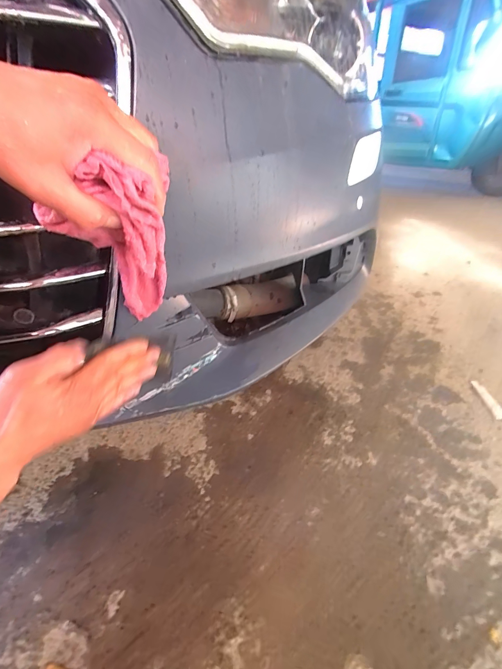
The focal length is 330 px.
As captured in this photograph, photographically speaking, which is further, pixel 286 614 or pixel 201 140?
pixel 286 614

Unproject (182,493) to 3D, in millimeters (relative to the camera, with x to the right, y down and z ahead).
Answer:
(-126, 294, 623)

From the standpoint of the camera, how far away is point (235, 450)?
699 millimetres

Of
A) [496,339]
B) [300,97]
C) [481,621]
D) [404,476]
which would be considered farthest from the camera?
[496,339]

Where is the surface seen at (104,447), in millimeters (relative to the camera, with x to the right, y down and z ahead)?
(-314, 240, 712)

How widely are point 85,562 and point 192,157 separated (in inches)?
24.16

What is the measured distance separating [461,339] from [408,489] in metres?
0.65

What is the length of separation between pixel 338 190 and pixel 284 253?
14.0cm

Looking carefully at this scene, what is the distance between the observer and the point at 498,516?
0.57m

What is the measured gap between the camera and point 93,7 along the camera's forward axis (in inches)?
10.39

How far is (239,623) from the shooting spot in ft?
1.52

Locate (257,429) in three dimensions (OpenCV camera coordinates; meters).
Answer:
(0.015, 0.212, 0.745)

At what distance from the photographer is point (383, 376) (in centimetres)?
89.2

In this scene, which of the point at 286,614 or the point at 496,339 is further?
the point at 496,339

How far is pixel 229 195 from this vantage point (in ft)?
1.17

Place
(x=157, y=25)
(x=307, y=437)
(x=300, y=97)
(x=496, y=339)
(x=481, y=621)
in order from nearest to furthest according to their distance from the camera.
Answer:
(x=157, y=25) < (x=300, y=97) < (x=481, y=621) < (x=307, y=437) < (x=496, y=339)

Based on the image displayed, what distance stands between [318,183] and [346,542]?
558 mm

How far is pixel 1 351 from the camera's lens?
1.235 feet

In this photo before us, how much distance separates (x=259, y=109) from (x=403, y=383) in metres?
0.76

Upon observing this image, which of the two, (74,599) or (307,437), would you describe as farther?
(307,437)

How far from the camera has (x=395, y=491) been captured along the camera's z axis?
2.012 feet

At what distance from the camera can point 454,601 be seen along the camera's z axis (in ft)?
1.55
